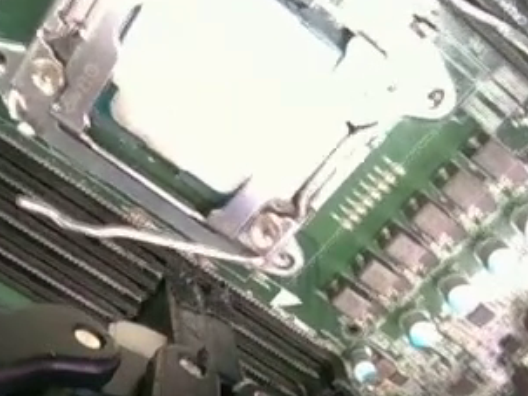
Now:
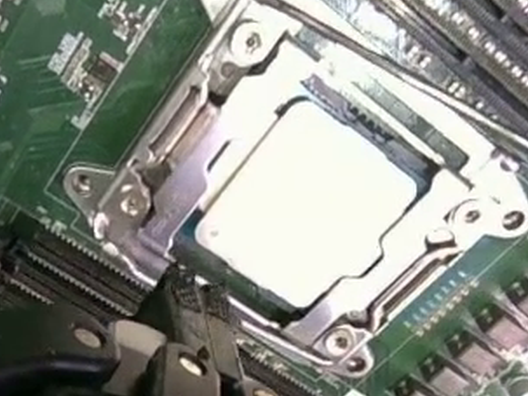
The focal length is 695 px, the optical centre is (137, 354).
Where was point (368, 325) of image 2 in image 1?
[294, 215]
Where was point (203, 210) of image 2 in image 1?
[116, 83]
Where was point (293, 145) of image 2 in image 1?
[204, 7]
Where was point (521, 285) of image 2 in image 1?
[447, 170]
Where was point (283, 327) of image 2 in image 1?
[206, 216]
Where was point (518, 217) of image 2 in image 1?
[440, 95]
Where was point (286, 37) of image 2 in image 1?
out of view
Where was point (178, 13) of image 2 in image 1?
out of view
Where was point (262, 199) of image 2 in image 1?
[175, 71]
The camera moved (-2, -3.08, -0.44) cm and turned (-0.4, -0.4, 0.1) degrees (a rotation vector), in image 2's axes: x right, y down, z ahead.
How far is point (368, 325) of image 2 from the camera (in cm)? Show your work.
In image 1: (294, 215)
Lens distortion: small
With the camera's turn undone = (294, 215) rotated by (0.4, 0.4, -0.1) degrees = (299, 209)
Shift in y = 209 - 325 = -116 px
Pixels from centre = 209 - 354 = -145 px
Depth = (focal length * move down - pixels from centre * move ahead) / shift = (695 * (-3.08) - (-145) * (-0.44)) / (-116) = (-2140.6 - 63.8) / (-116) = -2204.4 / (-116) = 19.0 cm
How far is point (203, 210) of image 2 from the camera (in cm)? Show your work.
In image 1: (116, 83)
Lens distortion: small
With the camera's turn undone = (116, 83) rotated by (0.4, 0.4, -0.1) degrees = (120, 77)
Shift in y = 77 - 210 = -133 px
Pixels from centre = 77 - 354 = -277 px
Depth = (focal length * move down - pixels from centre * move ahead) / shift = (695 * (-3.08) - (-277) * (-0.44)) / (-133) = (-2140.6 - 121.88) / (-133) = -2262.48 / (-133) = 17.0 cm
